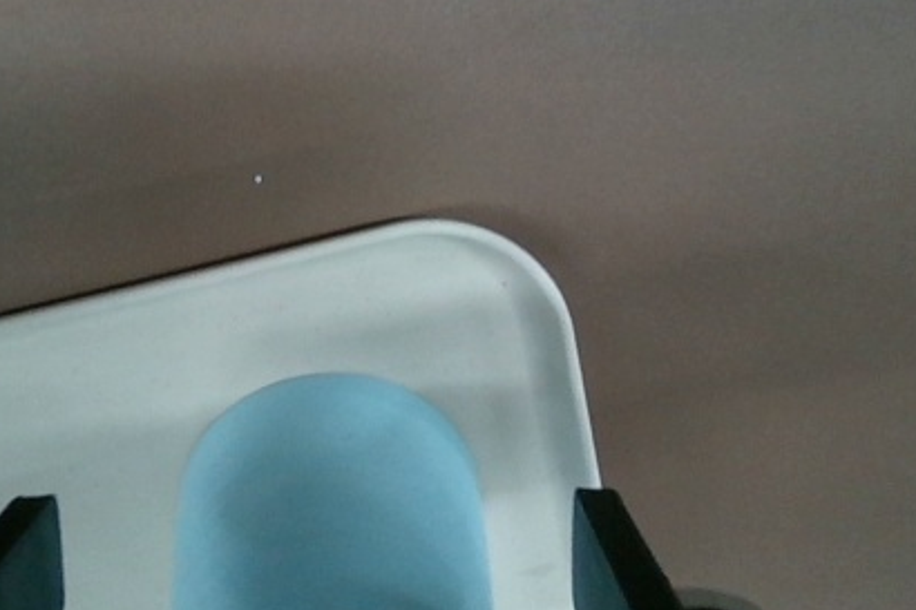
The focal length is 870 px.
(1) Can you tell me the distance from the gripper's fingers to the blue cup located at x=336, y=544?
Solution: About 0.3 inches from the blue cup located at x=336, y=544.
